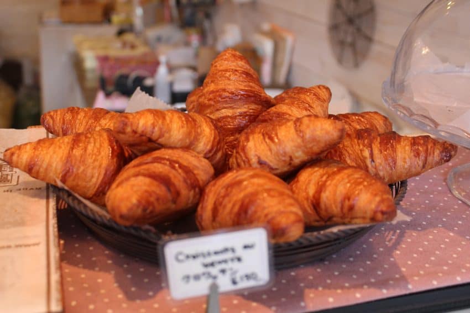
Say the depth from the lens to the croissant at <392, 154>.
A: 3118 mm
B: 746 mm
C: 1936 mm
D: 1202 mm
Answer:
B
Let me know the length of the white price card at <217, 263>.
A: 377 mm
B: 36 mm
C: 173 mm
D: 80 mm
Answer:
D
